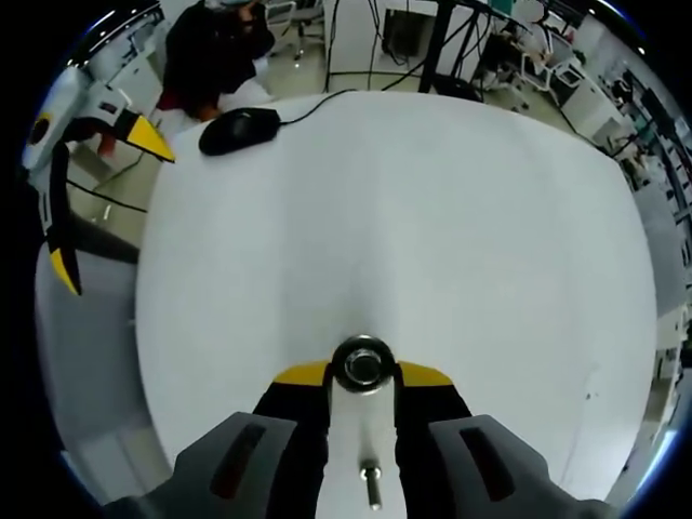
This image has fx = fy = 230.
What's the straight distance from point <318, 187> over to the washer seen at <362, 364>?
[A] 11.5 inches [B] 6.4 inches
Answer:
[B]
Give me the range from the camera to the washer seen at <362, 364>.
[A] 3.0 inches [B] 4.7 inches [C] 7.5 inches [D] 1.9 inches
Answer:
[B]
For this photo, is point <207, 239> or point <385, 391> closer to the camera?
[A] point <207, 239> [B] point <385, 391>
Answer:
[B]
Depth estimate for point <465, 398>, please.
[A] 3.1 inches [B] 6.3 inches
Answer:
[B]
